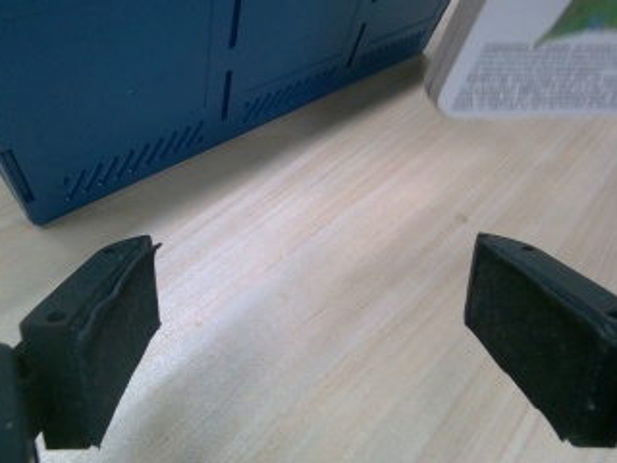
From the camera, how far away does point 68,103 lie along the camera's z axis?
0.395ft

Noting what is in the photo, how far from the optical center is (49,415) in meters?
0.06

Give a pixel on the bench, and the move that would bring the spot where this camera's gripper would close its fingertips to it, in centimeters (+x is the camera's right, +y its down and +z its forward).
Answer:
[297,290], offset (-0.4, 1.6, 5.1)

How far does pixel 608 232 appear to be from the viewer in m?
0.23

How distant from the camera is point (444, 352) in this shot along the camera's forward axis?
0.17m

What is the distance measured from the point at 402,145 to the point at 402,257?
0.231ft

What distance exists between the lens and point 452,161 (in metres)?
0.23

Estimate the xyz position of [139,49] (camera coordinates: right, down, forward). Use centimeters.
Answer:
(-5.2, -5.6, 12.5)

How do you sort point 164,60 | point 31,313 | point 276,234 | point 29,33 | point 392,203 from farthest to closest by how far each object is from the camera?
1. point 392,203
2. point 276,234
3. point 164,60
4. point 29,33
5. point 31,313

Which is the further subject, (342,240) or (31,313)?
(342,240)

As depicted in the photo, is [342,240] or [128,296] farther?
[342,240]

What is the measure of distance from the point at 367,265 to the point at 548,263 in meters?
0.10

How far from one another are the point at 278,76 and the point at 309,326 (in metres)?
0.11

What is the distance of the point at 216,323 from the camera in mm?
149

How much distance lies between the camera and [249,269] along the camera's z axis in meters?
0.16

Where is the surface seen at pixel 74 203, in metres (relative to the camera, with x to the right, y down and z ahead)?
(-0.090, -0.011, 0.153)

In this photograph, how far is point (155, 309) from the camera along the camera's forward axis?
0.09 m
